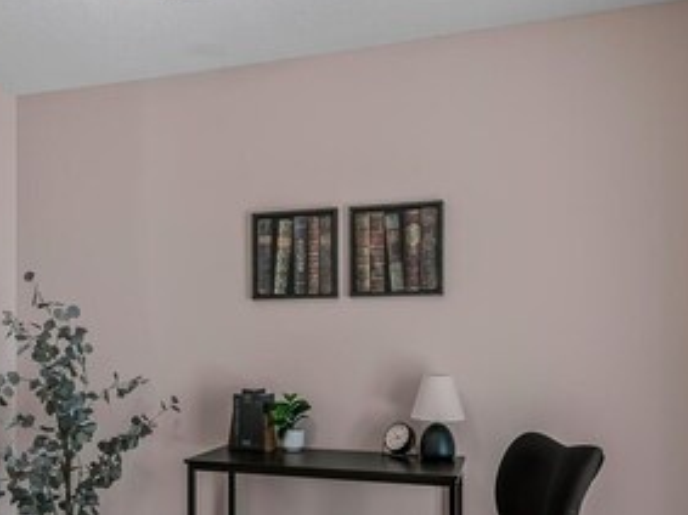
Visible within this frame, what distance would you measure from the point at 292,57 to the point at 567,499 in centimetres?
223

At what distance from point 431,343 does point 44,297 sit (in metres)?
1.95

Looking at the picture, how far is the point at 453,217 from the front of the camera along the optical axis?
3.19 metres

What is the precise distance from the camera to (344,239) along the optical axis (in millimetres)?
3284

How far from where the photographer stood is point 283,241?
3.31 m

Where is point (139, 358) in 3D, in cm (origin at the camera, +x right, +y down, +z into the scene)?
(-100, 49, 340)

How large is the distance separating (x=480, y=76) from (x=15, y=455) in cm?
270

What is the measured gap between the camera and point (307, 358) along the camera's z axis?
3.24m

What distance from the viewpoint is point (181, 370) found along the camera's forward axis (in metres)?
3.36

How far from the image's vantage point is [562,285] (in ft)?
10.0

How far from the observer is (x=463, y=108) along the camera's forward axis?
128 inches

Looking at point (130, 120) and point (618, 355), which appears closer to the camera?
point (618, 355)

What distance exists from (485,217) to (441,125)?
0.44 meters

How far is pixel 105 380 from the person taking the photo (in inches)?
135

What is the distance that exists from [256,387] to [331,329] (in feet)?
1.45

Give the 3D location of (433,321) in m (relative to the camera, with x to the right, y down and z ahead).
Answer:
(0.36, 0.29, 3.14)

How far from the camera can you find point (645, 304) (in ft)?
9.78

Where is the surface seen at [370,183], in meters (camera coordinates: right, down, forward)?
(0.10, -0.31, 3.29)

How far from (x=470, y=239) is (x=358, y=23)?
3.24 ft

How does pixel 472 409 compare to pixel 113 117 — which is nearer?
pixel 472 409
